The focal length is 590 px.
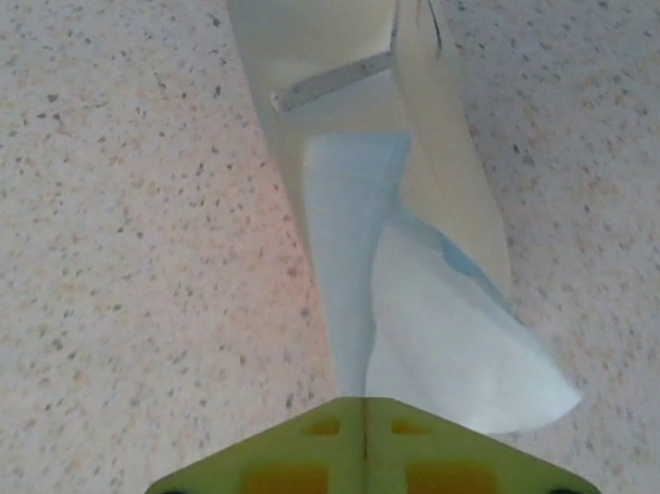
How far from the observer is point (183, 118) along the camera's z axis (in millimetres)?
252

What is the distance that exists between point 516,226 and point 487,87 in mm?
62

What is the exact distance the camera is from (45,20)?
0.846 feet

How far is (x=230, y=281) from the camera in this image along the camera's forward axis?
0.246 meters

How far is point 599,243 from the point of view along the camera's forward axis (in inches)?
9.49

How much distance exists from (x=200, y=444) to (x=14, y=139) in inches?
5.99

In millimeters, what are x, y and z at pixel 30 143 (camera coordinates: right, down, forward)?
(-129, -45, 254)

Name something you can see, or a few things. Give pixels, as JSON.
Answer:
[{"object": "white coffee filter", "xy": [453, 341]}]

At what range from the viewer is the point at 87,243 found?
250 mm

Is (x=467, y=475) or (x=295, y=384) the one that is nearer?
(x=467, y=475)

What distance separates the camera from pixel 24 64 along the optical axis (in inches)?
10.11

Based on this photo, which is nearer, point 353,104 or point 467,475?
point 467,475

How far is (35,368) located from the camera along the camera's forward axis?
247mm

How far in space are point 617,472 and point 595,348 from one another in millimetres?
50

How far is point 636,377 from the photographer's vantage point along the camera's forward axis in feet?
0.776

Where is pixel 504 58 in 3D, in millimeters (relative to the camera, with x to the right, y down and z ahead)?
(77, -83, 249)

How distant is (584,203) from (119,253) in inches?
7.78
